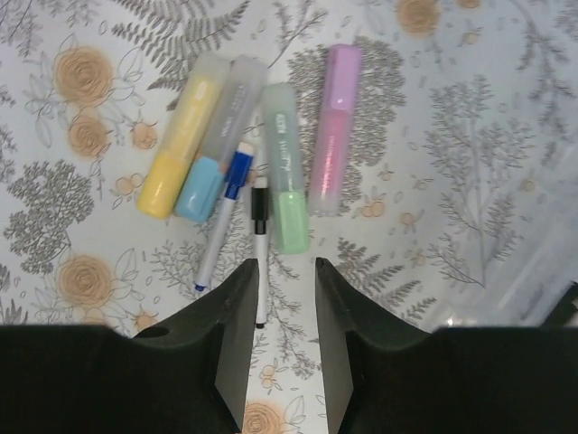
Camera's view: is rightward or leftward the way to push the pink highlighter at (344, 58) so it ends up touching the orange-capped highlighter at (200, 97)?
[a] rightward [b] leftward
b
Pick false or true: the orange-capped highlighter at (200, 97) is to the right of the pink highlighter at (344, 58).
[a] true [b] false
b
